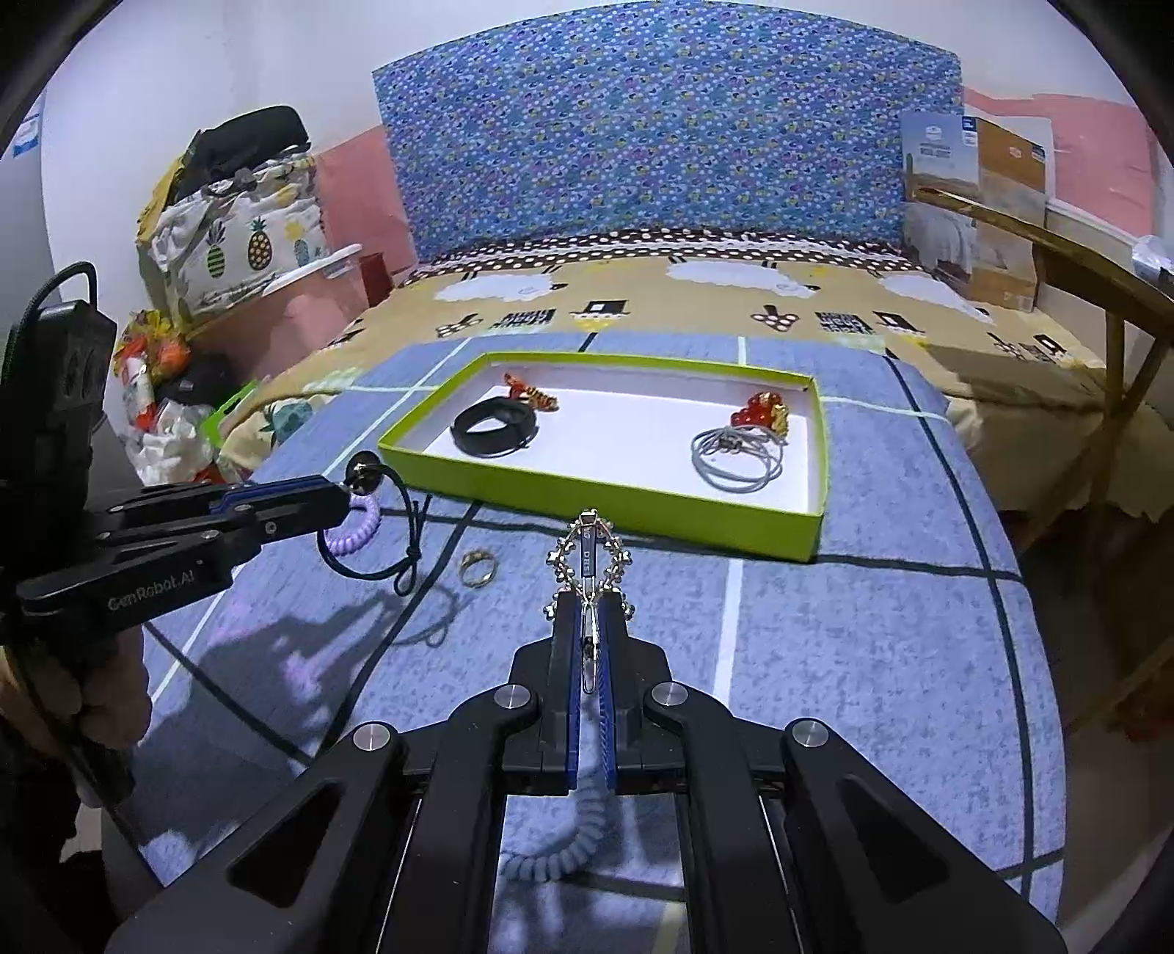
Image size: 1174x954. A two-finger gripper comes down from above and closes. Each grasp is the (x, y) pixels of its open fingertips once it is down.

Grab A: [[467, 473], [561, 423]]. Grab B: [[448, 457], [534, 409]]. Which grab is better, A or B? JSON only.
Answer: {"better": "B", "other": "slips"}

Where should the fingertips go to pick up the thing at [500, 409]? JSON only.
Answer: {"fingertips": [[441, 447], [547, 415]]}

